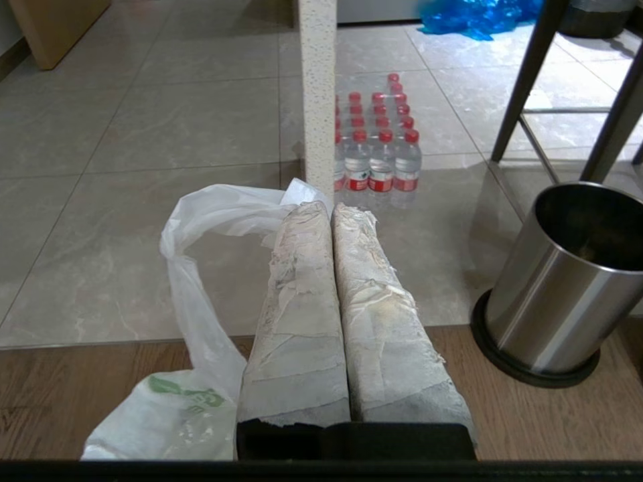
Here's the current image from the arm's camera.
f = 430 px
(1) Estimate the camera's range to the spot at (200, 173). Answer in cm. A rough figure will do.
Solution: 127 centimeters
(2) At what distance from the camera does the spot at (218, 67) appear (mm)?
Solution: 1831 millimeters
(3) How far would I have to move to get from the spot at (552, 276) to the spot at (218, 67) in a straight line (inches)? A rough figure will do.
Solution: 63 inches
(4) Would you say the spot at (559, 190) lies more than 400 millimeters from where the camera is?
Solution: yes
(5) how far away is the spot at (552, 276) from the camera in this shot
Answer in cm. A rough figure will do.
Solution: 68 centimeters
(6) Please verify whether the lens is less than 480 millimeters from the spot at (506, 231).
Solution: no
